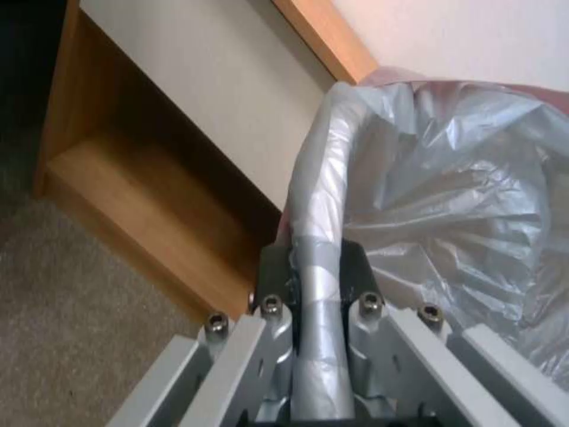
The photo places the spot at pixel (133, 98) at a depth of 60.9 cm.
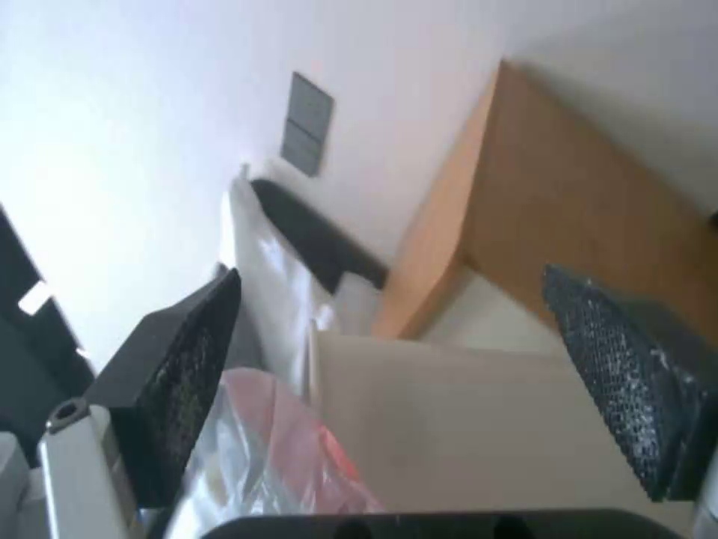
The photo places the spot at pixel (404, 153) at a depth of 72.9 cm.
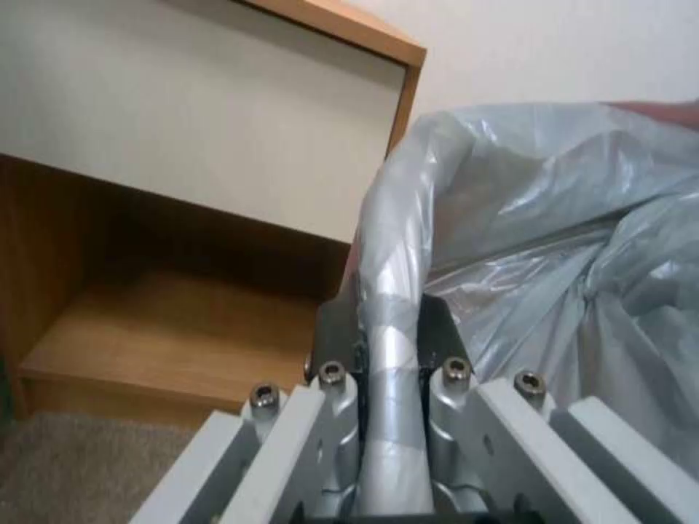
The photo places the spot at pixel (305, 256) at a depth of 73.6 cm.
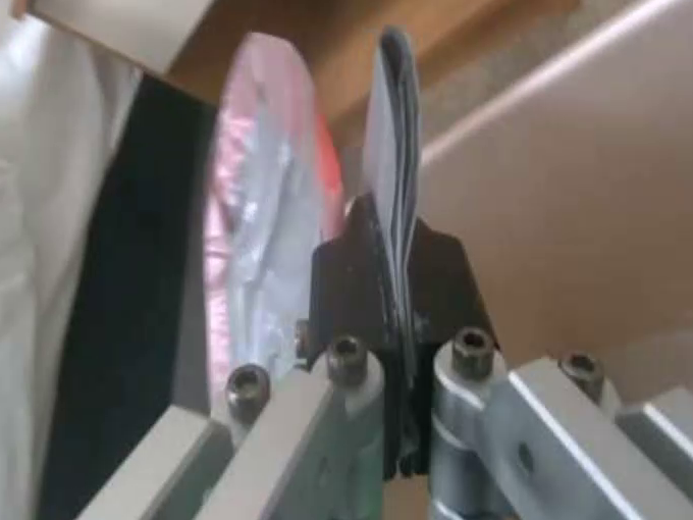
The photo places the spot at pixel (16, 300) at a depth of 51.3 cm.
